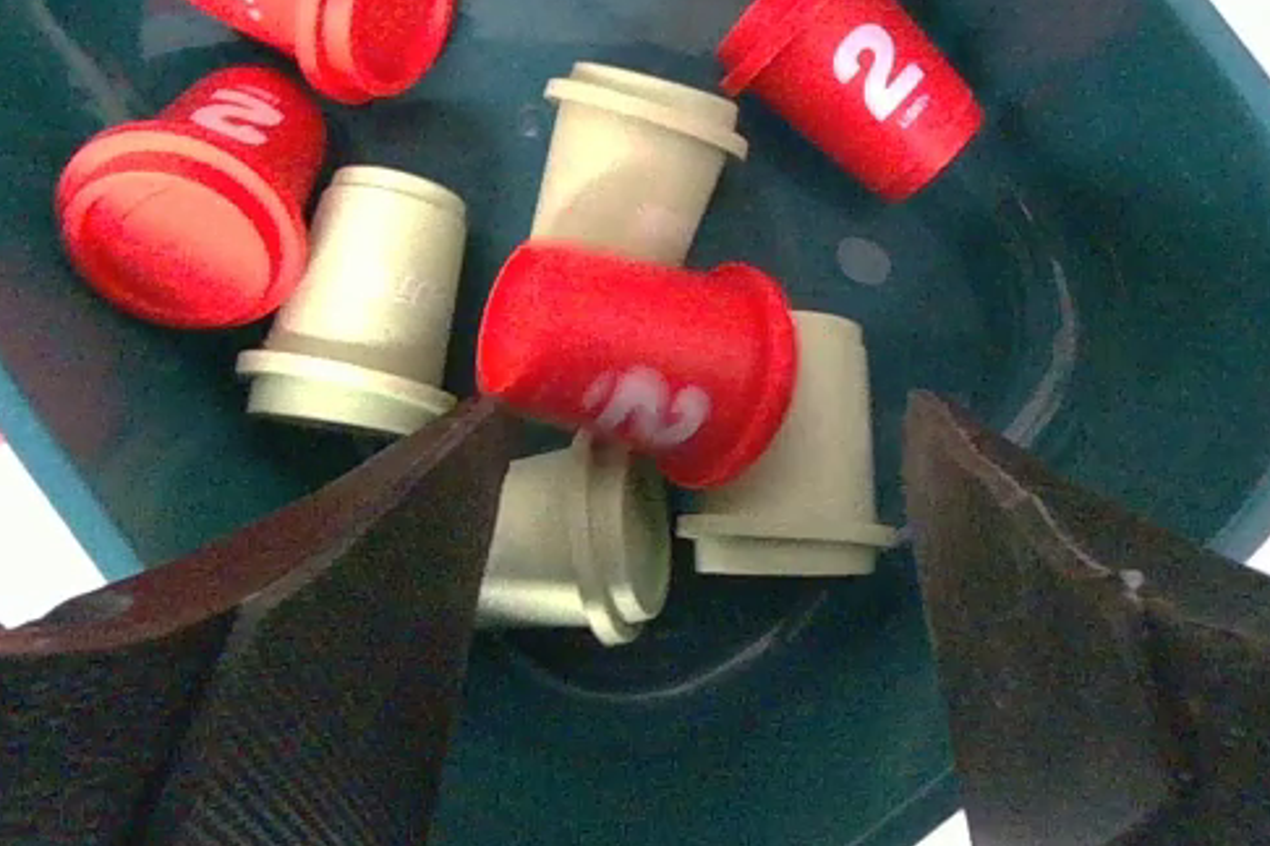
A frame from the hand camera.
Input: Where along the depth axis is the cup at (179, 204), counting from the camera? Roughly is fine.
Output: 6 inches
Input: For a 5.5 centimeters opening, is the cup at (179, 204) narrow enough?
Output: yes
